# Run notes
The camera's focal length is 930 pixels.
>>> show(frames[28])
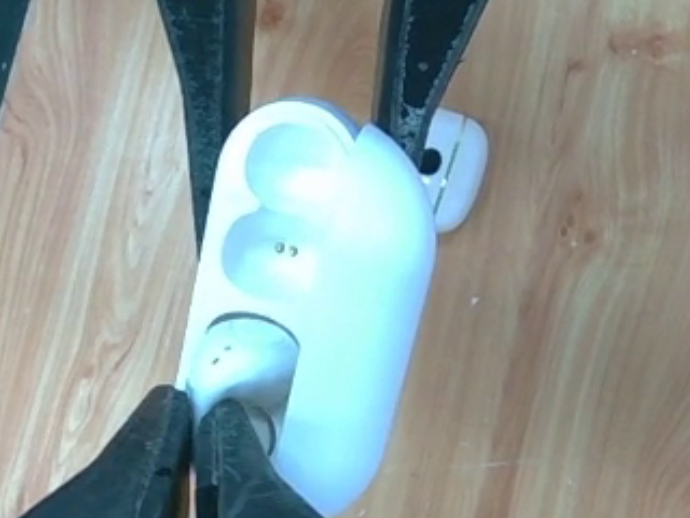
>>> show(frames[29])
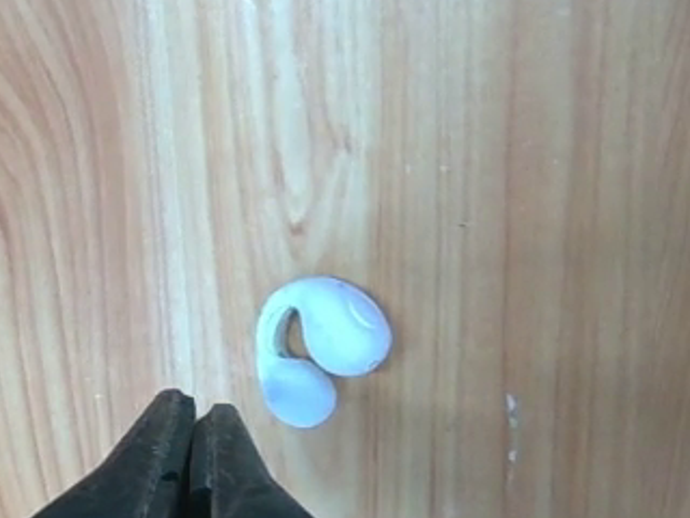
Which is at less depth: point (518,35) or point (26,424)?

Point (518,35).

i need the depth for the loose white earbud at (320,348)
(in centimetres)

~17.2 centimeters.

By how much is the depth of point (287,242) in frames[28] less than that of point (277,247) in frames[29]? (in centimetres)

2.4 centimeters.

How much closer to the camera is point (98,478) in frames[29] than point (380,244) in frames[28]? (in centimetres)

2.8 centimeters.

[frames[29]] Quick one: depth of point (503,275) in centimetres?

~16.5 centimeters.

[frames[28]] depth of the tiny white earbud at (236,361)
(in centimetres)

~14.2 centimeters.

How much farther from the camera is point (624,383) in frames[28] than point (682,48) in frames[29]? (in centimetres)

27.1 centimeters.

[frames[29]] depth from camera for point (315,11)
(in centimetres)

~16.3 centimeters.

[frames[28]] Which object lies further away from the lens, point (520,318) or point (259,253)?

Point (520,318).

